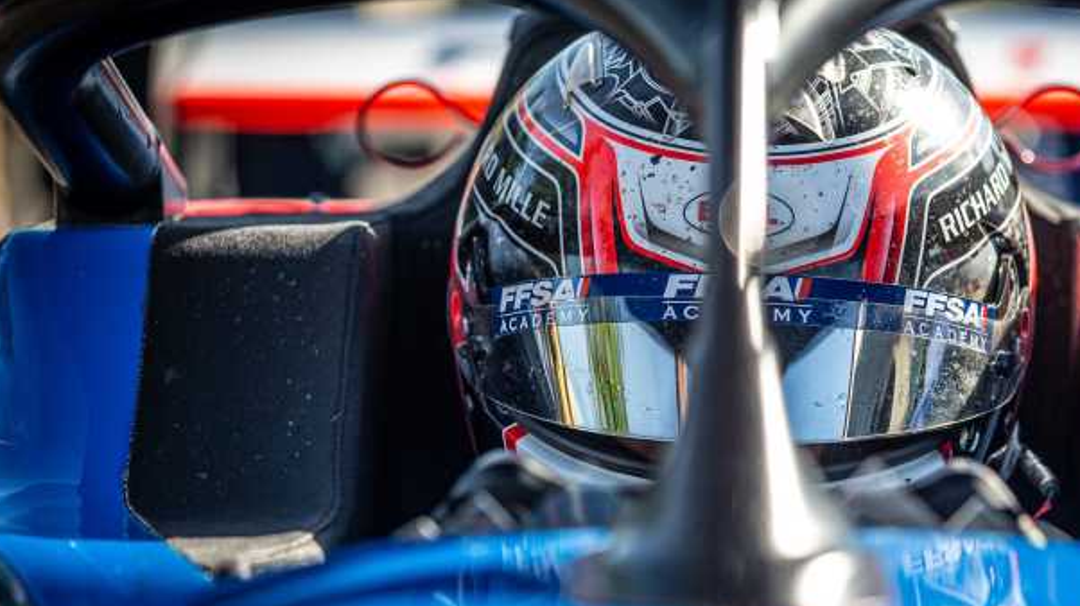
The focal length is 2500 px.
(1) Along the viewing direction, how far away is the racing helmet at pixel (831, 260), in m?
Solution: 1.073 meters, roughly.
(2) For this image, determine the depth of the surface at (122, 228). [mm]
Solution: Roughly 1188 millimeters.
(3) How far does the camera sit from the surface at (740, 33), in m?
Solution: About 0.821 meters.
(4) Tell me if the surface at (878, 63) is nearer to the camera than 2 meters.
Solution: yep
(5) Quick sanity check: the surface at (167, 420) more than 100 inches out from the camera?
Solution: nope
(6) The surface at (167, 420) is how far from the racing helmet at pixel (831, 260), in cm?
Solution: Around 31.8 centimeters.
